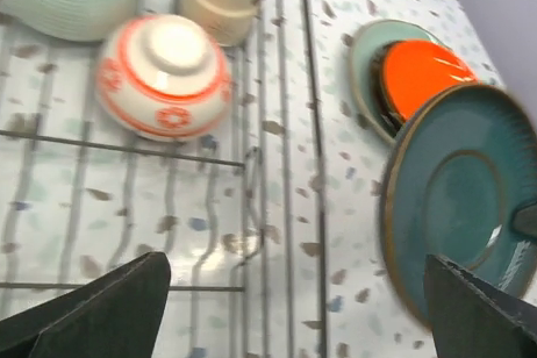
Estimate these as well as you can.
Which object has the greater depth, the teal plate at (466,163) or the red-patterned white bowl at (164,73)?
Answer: The red-patterned white bowl.
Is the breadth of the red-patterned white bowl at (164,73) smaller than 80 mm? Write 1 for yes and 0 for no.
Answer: 0
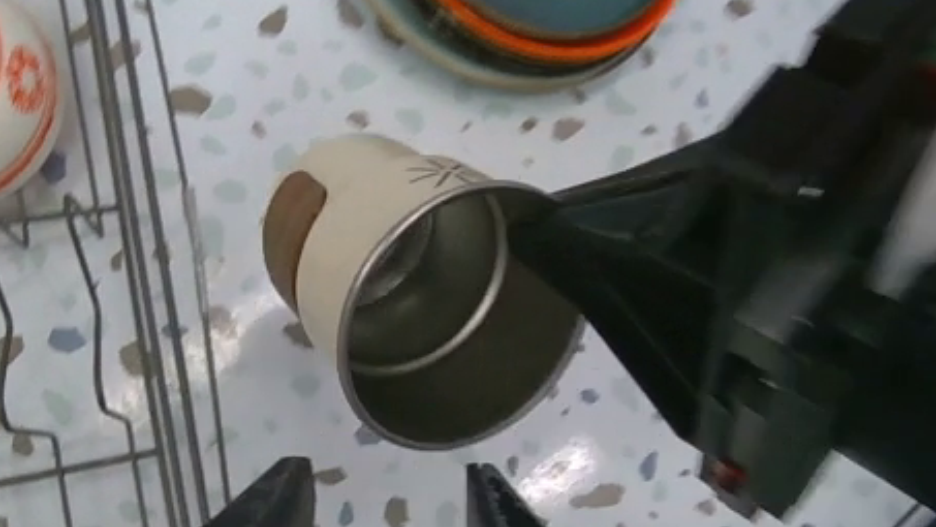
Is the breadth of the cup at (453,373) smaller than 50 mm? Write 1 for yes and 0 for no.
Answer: 0
